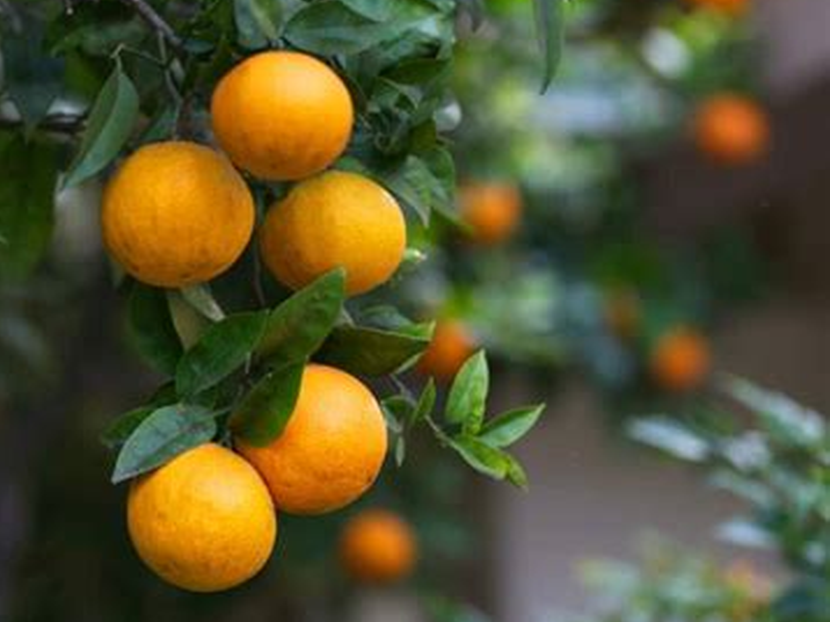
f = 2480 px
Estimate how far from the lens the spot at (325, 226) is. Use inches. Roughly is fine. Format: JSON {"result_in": 46}
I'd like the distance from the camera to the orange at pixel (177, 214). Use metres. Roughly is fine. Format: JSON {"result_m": 1.15}
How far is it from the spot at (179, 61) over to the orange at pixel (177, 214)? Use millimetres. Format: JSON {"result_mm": 126}
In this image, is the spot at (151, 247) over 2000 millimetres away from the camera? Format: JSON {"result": false}
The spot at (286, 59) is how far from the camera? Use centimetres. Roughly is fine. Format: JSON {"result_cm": 113}
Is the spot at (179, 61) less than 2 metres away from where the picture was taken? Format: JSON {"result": true}
